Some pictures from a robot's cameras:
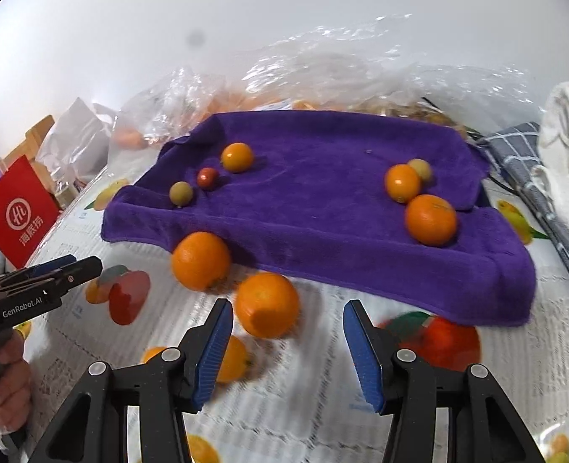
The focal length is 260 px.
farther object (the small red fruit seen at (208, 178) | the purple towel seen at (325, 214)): the small red fruit
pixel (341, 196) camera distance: 22.7 cm
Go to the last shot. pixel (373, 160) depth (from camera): 26.4 cm
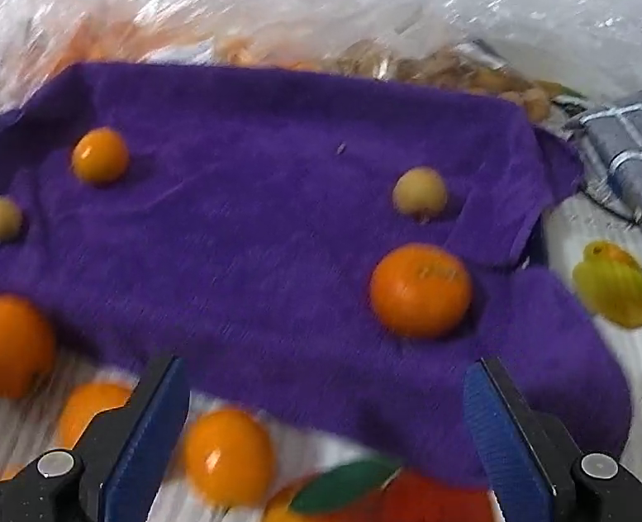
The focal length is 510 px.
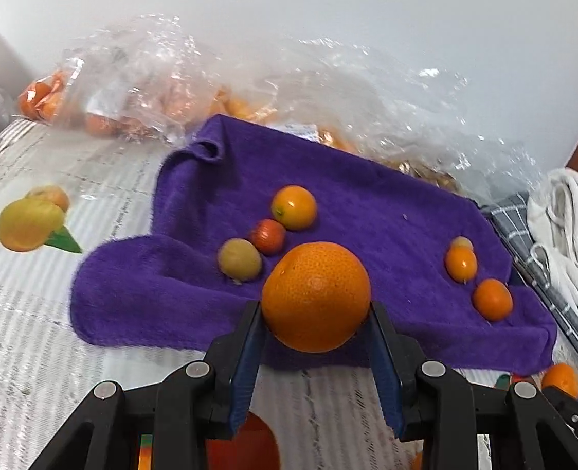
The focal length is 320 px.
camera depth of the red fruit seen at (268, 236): 20.8 cm
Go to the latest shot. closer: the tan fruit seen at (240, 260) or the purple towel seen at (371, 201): the tan fruit
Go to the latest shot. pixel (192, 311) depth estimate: 13.8 cm
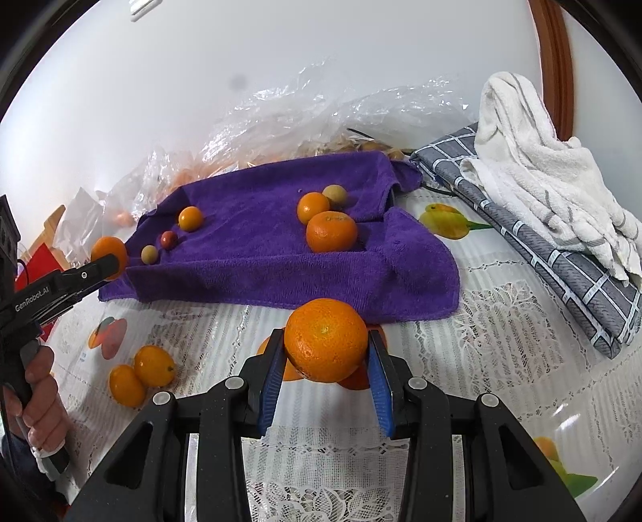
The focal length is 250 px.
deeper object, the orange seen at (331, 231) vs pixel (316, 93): pixel (316, 93)
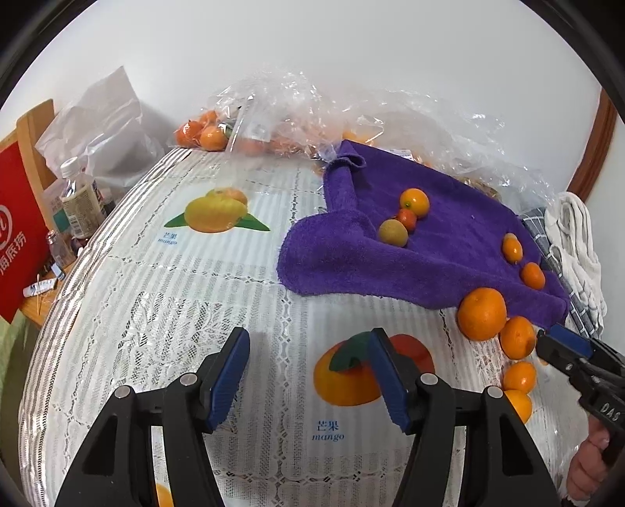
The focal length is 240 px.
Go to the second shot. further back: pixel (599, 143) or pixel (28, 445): pixel (599, 143)
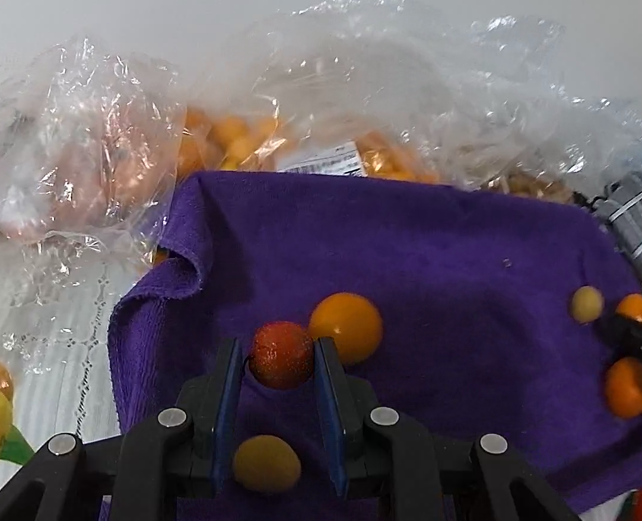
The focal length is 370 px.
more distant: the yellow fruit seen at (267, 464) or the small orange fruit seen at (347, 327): the small orange fruit
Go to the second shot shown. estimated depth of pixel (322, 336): 21.3 cm
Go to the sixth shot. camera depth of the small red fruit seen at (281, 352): 11.3 cm
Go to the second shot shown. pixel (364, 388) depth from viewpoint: 17.2 cm
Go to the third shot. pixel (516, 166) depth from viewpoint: 33.6 cm
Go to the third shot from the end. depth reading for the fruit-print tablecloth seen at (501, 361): 11.5 cm
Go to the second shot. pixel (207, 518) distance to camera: 16.3 cm
